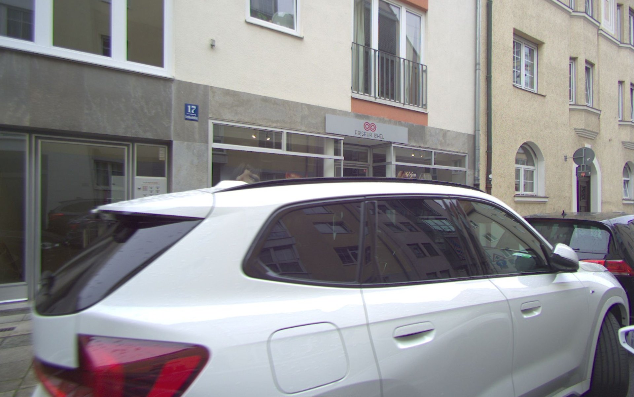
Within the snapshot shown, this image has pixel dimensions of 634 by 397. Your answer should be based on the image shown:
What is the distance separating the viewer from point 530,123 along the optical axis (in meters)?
10.2

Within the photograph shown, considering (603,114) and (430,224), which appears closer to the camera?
(430,224)

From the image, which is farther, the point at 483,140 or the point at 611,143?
the point at 611,143

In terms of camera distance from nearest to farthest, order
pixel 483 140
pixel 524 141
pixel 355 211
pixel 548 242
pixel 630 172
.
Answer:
1. pixel 355 211
2. pixel 548 242
3. pixel 483 140
4. pixel 524 141
5. pixel 630 172

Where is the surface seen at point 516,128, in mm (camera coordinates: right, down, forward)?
(5970, -2091, 9826)

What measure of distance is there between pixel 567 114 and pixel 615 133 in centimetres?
448

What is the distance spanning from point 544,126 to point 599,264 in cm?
956

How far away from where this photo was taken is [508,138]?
958cm

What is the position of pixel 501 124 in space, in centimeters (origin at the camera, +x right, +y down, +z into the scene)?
(525, -211, 939)

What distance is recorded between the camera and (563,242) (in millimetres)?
2041

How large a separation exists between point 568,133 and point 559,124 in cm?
70

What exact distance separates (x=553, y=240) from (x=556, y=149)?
445 inches

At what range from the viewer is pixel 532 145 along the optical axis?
10.5 metres

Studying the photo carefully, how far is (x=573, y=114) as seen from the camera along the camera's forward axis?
11.5 m

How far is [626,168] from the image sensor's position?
1490 centimetres

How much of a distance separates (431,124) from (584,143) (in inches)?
328

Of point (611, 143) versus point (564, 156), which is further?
point (611, 143)

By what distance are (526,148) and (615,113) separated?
23.3 ft

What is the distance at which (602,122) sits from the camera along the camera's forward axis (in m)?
13.1

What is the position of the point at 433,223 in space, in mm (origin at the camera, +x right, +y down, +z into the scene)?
(610, 115, 1741)

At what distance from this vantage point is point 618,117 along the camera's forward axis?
1392 cm

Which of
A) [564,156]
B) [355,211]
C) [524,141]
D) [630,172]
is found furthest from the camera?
[630,172]

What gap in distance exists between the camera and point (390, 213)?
160cm
